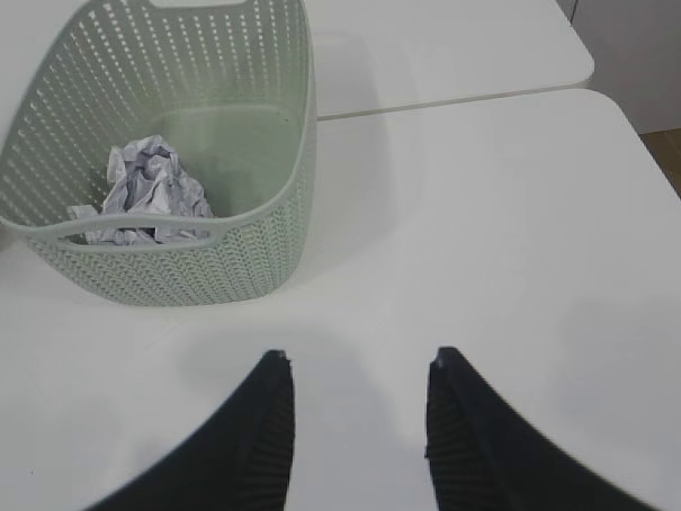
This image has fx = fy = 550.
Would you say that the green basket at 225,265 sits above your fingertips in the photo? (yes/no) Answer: Yes.
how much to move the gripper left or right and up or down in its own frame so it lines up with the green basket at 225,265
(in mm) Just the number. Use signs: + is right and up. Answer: (-63, -48)
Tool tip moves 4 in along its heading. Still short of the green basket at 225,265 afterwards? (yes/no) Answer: Yes.
